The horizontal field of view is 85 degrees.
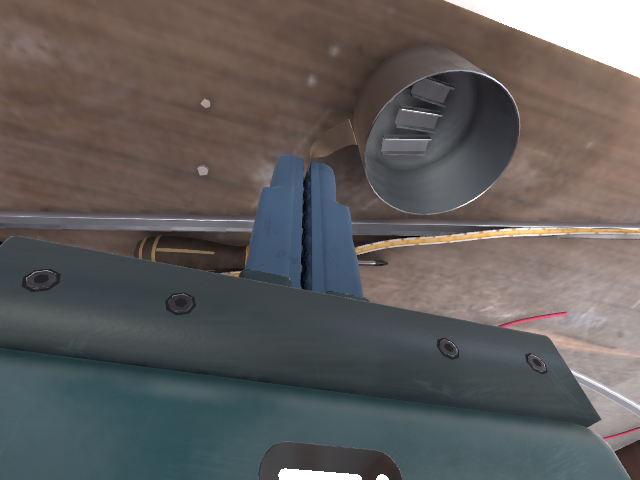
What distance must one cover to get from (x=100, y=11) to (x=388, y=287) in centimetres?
28.4

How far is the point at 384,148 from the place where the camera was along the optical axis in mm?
233

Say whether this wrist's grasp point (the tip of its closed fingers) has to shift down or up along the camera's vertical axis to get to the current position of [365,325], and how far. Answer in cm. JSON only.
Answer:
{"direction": "down", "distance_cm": 4.2}

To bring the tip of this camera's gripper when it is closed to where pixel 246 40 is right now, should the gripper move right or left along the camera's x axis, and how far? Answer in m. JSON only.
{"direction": "left", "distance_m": 0.033}

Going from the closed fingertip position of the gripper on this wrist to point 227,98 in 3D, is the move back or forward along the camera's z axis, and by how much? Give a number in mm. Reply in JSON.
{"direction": "forward", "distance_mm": 65}

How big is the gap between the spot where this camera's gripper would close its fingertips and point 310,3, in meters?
0.106

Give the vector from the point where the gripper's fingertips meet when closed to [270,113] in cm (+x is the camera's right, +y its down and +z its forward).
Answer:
(-2.3, -5.4, 7.2)

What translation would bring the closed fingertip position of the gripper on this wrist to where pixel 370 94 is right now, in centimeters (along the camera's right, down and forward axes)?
(3.6, -5.4, 4.1)

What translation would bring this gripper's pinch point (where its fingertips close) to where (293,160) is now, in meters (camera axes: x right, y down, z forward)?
(-0.002, -0.005, -0.012)

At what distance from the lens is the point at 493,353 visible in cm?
7.1

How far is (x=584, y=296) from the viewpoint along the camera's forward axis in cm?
34.1

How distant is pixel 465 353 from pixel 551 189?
0.820ft

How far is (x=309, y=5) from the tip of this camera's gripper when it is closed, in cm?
10.5

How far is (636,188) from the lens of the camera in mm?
263

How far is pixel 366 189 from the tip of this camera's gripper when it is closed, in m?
0.117

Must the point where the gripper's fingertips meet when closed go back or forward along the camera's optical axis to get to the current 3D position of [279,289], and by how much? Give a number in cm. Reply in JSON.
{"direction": "back", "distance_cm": 8.3}

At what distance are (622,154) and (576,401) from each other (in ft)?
0.847

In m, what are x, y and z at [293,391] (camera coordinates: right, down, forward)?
(-0.004, 0.023, 0.052)

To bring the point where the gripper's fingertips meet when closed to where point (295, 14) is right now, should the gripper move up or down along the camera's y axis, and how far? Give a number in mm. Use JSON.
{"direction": "up", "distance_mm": 96}

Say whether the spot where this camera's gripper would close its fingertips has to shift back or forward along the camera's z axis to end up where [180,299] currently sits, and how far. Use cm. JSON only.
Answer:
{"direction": "back", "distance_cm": 9.2}
